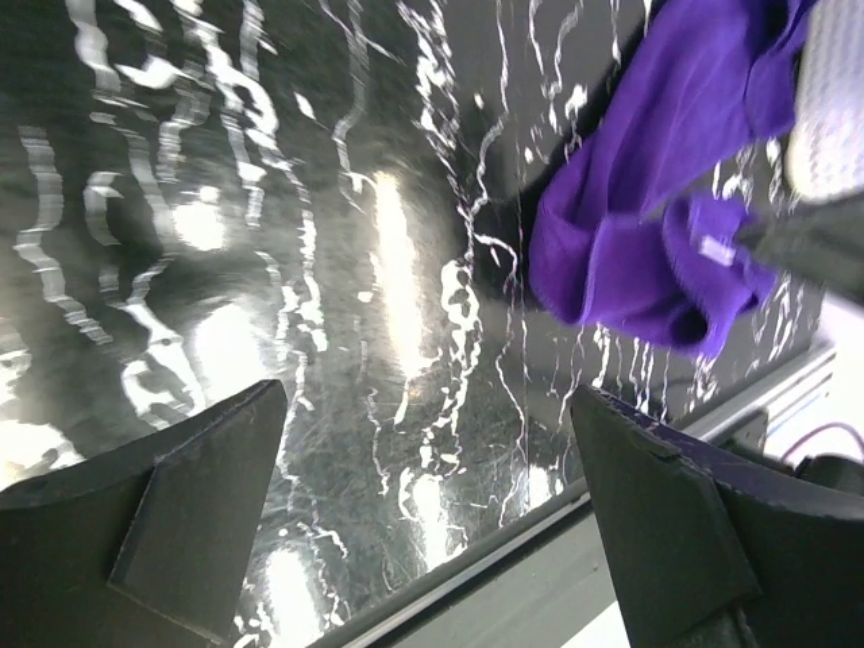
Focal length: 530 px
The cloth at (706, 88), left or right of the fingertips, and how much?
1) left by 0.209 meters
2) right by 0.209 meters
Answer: 2
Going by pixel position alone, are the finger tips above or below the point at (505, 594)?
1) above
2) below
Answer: 1
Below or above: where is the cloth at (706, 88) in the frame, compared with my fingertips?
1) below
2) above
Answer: 2
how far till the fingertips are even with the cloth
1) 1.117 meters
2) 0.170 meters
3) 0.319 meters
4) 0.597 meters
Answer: 3
